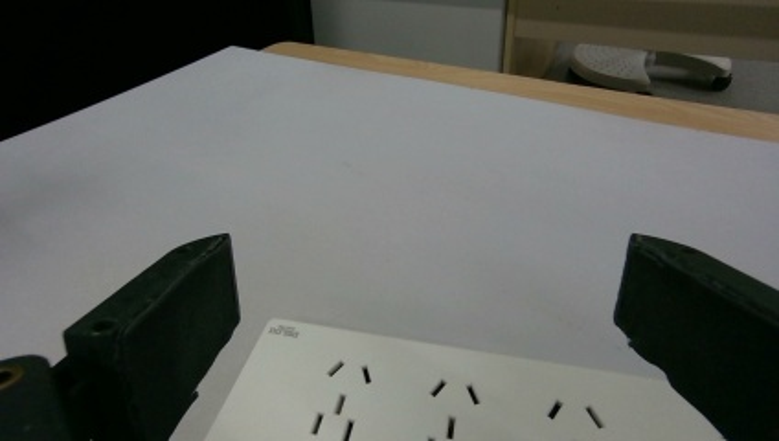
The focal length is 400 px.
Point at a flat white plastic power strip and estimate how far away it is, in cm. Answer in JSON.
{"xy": [460, 390], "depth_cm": 15.7}
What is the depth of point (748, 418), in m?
0.064
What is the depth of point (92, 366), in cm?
5.8
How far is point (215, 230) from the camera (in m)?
0.285
